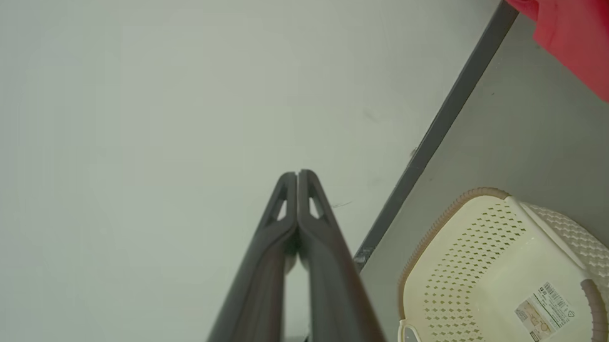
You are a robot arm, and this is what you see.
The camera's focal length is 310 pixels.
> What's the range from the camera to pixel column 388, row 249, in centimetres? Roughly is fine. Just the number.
84
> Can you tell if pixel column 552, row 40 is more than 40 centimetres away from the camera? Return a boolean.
False
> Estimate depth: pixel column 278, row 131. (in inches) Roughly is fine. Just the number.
24
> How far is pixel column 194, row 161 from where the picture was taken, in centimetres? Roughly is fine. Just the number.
63
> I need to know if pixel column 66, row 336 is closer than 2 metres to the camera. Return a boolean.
True
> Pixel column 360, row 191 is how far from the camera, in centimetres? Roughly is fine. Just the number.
77
